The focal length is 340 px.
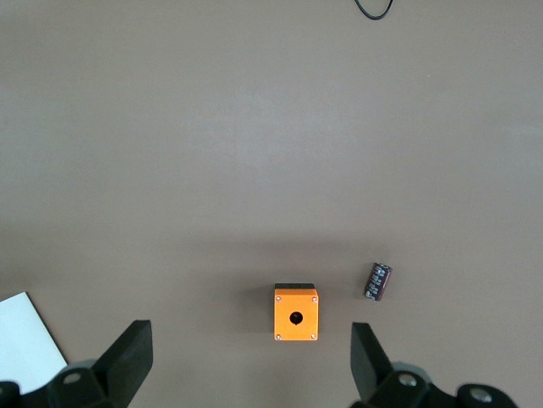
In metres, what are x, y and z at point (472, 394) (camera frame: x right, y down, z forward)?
(0.057, 0.054, 0.095)

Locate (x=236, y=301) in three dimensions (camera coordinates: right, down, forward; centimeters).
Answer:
(-6.3, 17.8, 62.1)

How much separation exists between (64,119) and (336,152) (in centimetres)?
47.7

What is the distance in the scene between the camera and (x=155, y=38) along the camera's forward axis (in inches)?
22.82

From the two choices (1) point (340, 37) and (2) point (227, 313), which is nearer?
(1) point (340, 37)

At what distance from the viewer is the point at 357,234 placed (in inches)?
23.89

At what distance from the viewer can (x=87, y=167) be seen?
60.2 centimetres

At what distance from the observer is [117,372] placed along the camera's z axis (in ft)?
0.384

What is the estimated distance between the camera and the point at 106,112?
23.34 inches

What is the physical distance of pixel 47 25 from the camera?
1.903 ft

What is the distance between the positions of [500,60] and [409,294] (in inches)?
17.25

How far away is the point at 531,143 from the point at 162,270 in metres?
0.695

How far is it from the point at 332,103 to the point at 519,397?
658 mm

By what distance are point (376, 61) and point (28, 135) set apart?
2.029 ft

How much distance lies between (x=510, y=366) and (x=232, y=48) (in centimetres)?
77.2

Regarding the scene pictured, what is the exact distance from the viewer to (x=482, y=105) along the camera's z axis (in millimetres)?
582

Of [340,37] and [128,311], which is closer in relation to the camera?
[340,37]

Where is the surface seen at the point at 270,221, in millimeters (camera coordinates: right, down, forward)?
(-2, 31, 607)

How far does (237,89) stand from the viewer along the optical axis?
1.922 feet

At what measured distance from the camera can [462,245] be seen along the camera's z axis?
60.6cm
